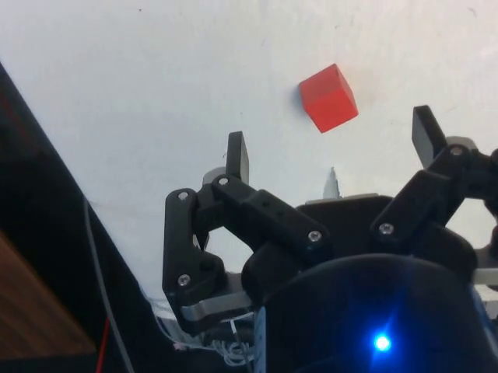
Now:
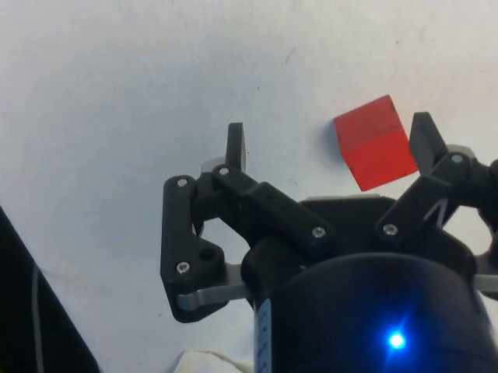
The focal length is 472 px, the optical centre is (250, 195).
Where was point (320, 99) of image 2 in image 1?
[287, 71]
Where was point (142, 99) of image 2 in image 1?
[164, 80]
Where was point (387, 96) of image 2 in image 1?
[334, 64]
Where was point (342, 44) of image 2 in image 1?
[298, 32]
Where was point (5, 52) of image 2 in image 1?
[69, 56]
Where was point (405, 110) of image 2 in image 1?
[347, 73]
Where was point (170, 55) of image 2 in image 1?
[181, 49]
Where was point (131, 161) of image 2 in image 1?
[159, 125]
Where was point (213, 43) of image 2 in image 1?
[210, 39]
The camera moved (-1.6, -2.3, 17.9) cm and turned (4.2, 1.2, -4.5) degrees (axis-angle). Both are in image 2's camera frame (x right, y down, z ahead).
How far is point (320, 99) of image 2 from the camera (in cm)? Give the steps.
Same point in image 1: (287, 71)
Lens distortion: small
Corrected for the turn = (287, 71) rotated by (-4.2, -1.2, 4.5) degrees = (285, 110)
Disparity in x = 285 − 320 = -35 px
Pixels from centre = 285 − 250 = 35 px
Depth = (focal length × move right − pixels from centre × move ahead) / disparity = (472 × (-1.6) − 35 × 17.9) / (-35) = (-755.2 − 626.5) / (-35) = -1381.7 / (-35) = 39.5 cm
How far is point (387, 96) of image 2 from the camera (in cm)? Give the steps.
Same point in image 1: (334, 64)
Lens distortion: small
Corrected for the turn = (334, 64) rotated by (-4.2, -1.2, 4.5) degrees = (331, 107)
Disparity in x = 331 − 387 = -56 px
Pixels from centre = 331 − 250 = 81 px
Depth = (focal length × move right − pixels from centre × move ahead) / disparity = (472 × (-1.6) − 81 × 17.9) / (-56) = (-755.2 − 1449.9) / (-56) = -2205.1 / (-56) = 39.4 cm
